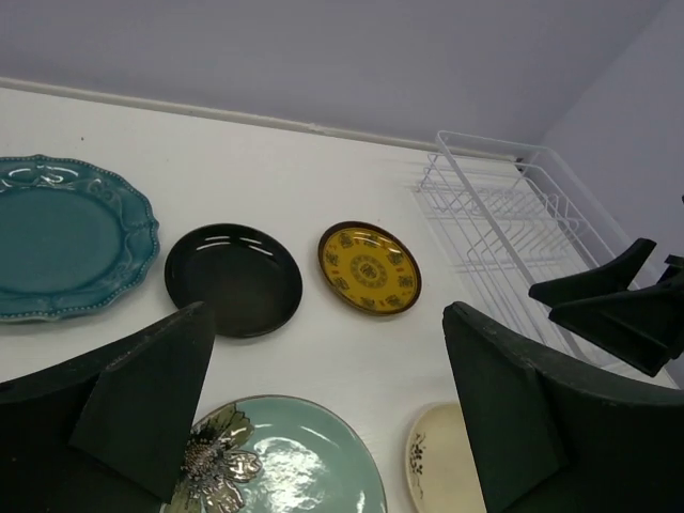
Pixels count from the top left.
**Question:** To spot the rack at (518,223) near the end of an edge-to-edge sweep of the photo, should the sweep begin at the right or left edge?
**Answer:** Left

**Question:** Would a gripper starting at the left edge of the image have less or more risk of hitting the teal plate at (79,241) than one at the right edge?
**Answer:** More

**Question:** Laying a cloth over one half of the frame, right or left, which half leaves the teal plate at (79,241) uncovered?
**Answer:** Right

